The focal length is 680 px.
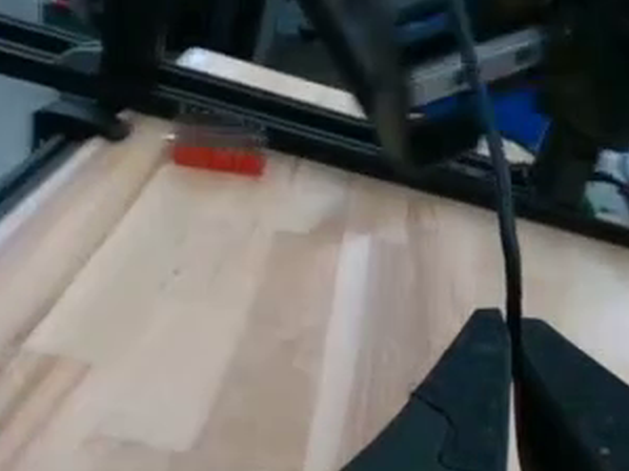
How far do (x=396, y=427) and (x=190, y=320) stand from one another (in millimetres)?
308

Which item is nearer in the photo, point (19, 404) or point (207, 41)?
point (19, 404)

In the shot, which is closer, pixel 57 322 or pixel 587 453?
pixel 587 453

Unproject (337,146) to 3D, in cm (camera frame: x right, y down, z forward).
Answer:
(2.1, -7.2, 55.2)

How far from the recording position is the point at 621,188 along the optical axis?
55.6 cm

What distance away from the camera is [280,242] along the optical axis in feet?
1.47

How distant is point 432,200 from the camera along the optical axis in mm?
546

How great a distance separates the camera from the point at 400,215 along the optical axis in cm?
51.2

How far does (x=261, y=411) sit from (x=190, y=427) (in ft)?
0.11

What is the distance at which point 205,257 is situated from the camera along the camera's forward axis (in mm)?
416

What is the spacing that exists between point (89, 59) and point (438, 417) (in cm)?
53.3

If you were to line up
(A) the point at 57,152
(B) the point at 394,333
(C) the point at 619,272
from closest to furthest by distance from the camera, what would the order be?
(B) the point at 394,333
(A) the point at 57,152
(C) the point at 619,272

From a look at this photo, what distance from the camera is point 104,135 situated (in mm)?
509

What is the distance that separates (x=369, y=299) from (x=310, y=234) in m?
0.07

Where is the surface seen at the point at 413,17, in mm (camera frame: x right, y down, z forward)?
(27, -58, 179)

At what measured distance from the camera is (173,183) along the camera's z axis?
0.48 meters

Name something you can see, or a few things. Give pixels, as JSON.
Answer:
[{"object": "cord", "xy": [512, 289]}]

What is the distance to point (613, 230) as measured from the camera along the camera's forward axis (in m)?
0.55
